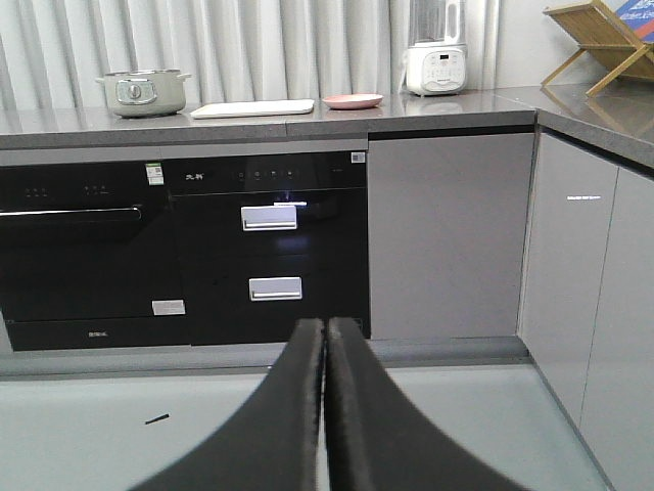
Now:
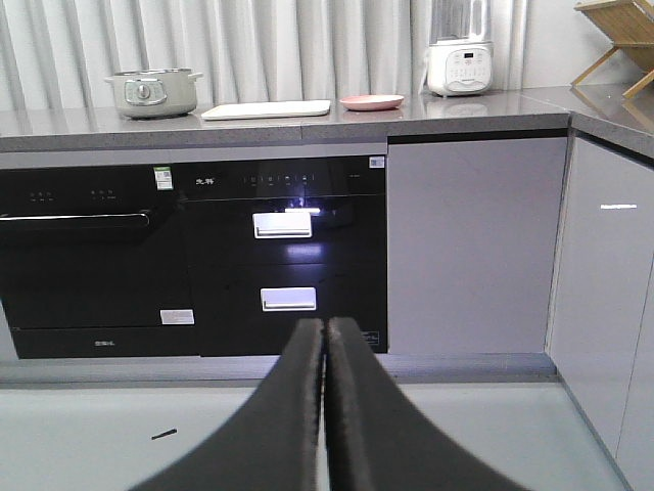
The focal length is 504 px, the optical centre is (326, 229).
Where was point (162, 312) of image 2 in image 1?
[154, 303]
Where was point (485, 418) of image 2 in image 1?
[462, 398]
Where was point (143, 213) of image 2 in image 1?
[135, 207]
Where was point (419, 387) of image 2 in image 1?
[401, 370]
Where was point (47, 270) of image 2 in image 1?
[42, 264]
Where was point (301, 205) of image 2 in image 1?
[287, 198]
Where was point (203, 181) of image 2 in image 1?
[193, 176]
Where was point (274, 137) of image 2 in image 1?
[260, 134]
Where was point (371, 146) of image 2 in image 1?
[352, 142]
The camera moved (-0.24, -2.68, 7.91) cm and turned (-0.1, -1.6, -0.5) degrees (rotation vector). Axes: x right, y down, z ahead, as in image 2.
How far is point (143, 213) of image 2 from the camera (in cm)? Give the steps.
In image 1: (135, 207)
Lens distortion: small
With the camera's turn undone = (135, 207) rotated by (0.1, 1.6, 0.5) degrees = (151, 205)
Shift in x = 151 − 143 = 8 px, too small to triangulate
Depth ≈ 144.1 cm
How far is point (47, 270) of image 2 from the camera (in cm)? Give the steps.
In image 1: (42, 264)
Lens distortion: small
With the camera's turn undone = (42, 264) rotated by (0.1, 1.6, 0.5) degrees = (60, 260)
Shift in x = 60 − 47 = 13 px
Pixels from centre = 60 − 326 = -266 px
Depth = (focal length × move right − pixels from centre × move ahead) / shift = (504 × (-0.24) − (-266) × 7.91) / 13 = (-120.96 − (-2104.06)) / 13 = 1983.1 / 13 = 152.5 cm
